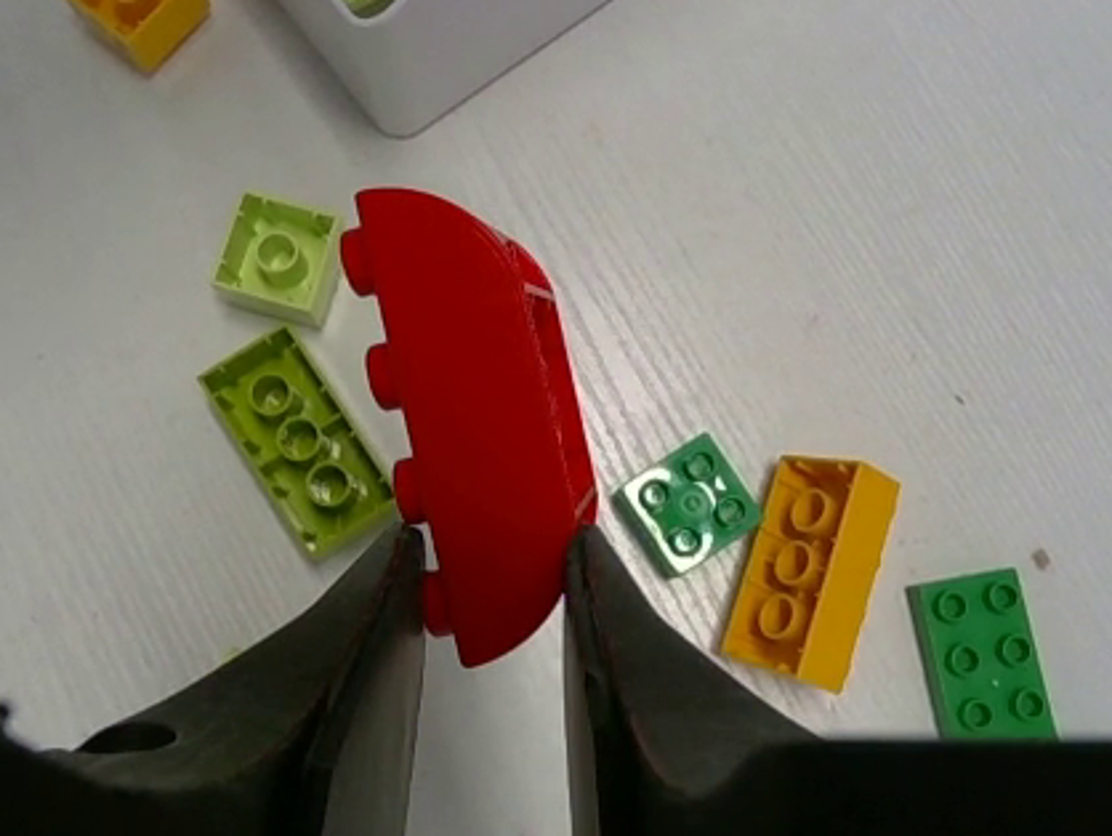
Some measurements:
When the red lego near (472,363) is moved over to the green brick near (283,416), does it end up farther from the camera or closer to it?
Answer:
farther
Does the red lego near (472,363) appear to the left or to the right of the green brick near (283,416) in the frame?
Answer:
right
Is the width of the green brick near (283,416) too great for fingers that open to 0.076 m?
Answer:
no
